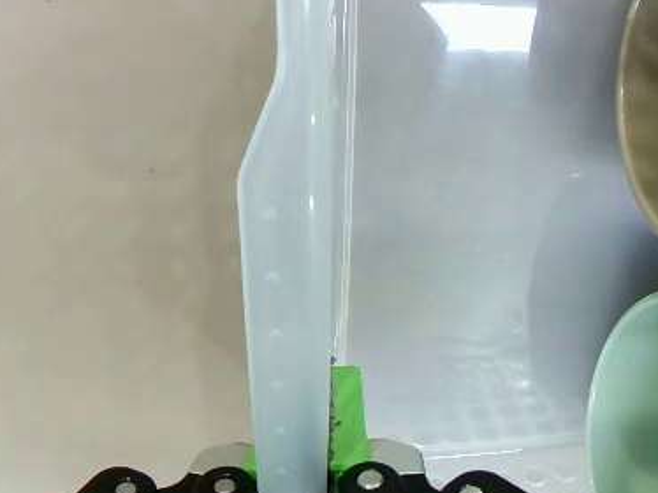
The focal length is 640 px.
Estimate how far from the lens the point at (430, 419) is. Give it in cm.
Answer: 22.9 centimeters.
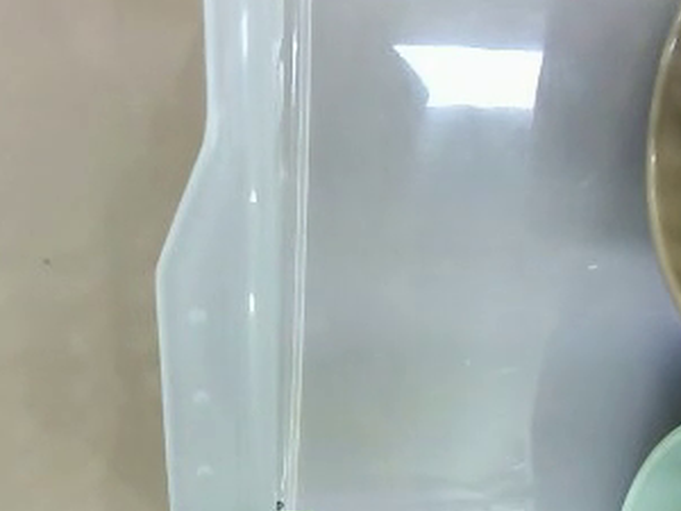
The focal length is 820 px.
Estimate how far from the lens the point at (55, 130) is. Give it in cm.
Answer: 16.8 centimeters.
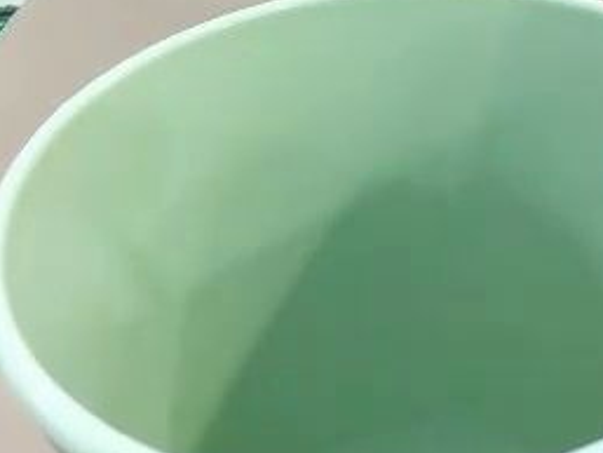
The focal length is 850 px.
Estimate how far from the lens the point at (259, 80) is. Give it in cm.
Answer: 12.9 centimeters.
